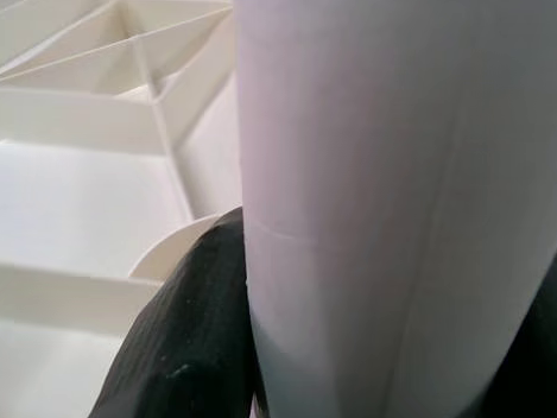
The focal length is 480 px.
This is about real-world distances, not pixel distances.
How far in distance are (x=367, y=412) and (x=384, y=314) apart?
0.050 ft

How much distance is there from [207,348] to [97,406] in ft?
0.051

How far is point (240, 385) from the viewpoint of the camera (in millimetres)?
62

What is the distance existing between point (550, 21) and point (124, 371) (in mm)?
59

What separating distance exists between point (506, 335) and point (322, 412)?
25 mm

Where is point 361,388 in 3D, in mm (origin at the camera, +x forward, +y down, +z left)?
(57, 21, -10)

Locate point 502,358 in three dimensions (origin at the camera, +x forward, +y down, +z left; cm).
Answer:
(6.0, 1.9, -2.9)

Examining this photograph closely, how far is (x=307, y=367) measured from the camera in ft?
0.194

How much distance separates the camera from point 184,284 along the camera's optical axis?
0.212 feet

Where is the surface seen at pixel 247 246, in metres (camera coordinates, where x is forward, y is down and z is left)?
(0.060, 0.004, 0.004)

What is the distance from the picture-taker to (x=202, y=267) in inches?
2.62

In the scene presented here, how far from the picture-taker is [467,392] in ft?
0.194

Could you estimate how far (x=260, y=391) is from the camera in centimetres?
6.9

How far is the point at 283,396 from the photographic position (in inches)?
2.55

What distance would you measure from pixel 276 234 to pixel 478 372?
0.099ft

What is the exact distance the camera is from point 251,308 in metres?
0.063

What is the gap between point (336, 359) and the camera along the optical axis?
2.21 inches

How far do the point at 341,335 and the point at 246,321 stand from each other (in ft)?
0.047
